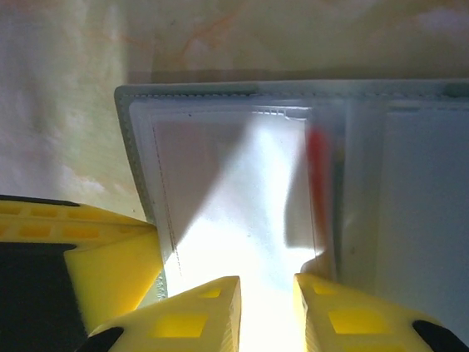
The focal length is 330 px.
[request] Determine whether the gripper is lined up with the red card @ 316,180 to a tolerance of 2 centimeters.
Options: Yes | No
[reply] No
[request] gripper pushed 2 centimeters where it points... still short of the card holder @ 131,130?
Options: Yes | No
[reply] Yes
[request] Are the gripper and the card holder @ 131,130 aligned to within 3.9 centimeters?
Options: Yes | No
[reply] No
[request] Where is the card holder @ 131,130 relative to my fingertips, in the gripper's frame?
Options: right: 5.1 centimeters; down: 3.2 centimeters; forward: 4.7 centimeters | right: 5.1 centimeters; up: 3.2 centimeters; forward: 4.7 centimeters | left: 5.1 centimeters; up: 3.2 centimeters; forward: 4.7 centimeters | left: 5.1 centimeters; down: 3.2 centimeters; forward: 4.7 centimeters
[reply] left: 5.1 centimeters; up: 3.2 centimeters; forward: 4.7 centimeters
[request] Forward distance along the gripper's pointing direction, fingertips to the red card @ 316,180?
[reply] 0.6 centimeters
